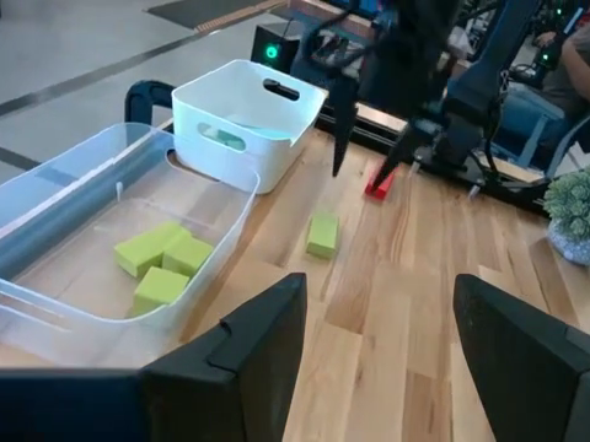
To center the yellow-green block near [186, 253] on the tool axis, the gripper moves 146 millimeters to the left and 77 millimeters down.
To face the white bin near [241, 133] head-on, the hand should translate 127 millimeters to the left and 3 millimeters up.
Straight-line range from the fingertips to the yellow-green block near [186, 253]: 259 millimeters.
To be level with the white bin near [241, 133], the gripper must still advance 330 millimeters.
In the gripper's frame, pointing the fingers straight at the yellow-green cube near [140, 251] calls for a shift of 185 millimeters to the left and 77 millimeters down.
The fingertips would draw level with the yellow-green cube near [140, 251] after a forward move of 204 millimeters.
